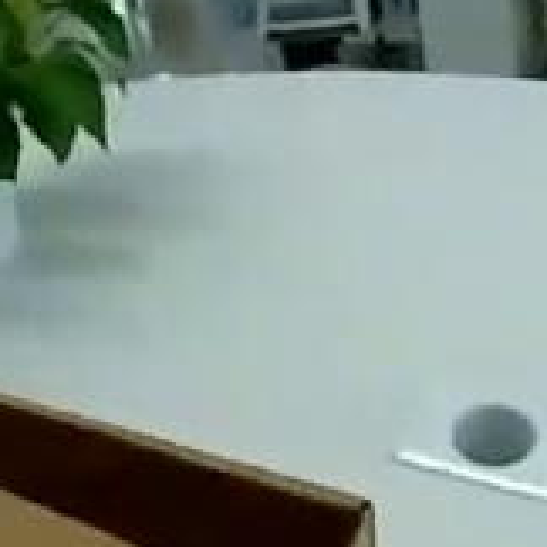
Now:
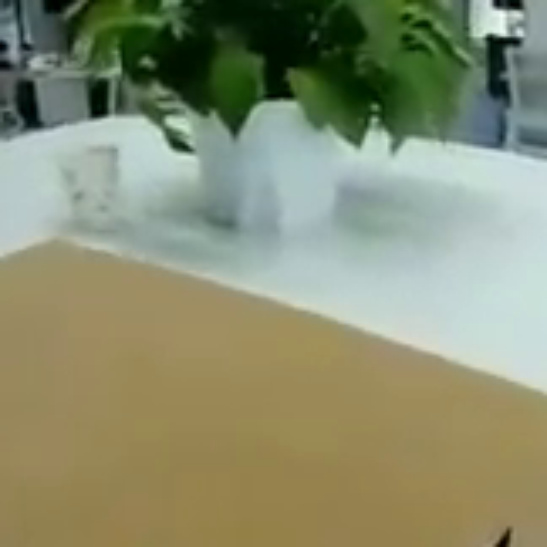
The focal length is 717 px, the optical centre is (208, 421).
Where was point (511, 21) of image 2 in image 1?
out of view
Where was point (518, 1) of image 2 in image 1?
out of view
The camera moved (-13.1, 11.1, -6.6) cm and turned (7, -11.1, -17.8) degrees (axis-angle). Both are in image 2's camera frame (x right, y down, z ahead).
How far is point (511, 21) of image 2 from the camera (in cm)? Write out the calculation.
Match in image 1: out of view, so can't triangulate
Depth ≈ 474.0 cm
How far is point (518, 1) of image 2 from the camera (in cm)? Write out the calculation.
Match in image 1: out of view, so can't triangulate
Depth ≈ 462.7 cm
